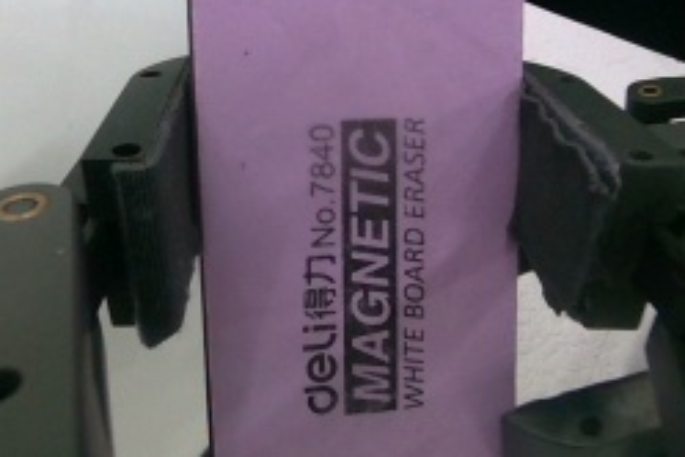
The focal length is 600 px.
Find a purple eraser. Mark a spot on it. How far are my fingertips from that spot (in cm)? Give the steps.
Where the fingertips would meet: at (340, 136), depth ≈ 10.8 cm
Purple eraser: at (359, 1), depth ≈ 9.9 cm
Ahead = object depth - fingertip depth = 9.9 - 10.8 = -0.9 cm
Right of the fingertips ≈ 0.3 cm
Down from the fingertips ≈ -2.2 cm
Distance = √(ahead² + right² + down²) = √((-0.9)² + 0.3² + (-2.2)²) = 2.4 cm
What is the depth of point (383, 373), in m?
0.102
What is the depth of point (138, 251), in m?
0.080
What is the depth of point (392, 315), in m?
0.102
